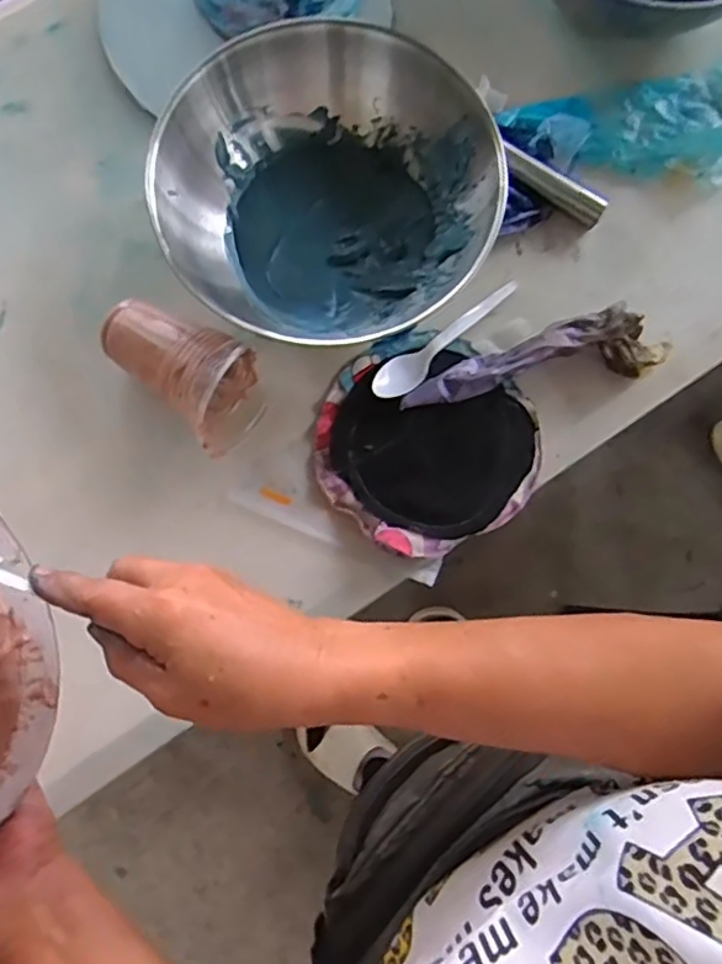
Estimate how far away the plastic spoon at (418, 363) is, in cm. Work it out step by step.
Edge pixels: (372, 385), (514, 291)
Physical span across the line of sight ~ 13.2 cm
Apparent span = sqrt((514 - 372)**2 + (385 - 291)**2) = 170 px
Focal length ~ 690 px
Depth = focal length * physical span / apparent span = 690 * 13.2 / 170 = 53.6 cm
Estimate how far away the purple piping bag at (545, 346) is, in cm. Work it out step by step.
Edge pixels: (407, 394), (665, 359)
Physical span across the line of sight ~ 19.5 cm
Apparent span = sqrt((665 - 407)**2 + (394 - 359)**2) = 260 px
Depth = focal length * physical span / apparent span = 690 * 19.5 / 260 = 51.8 cm
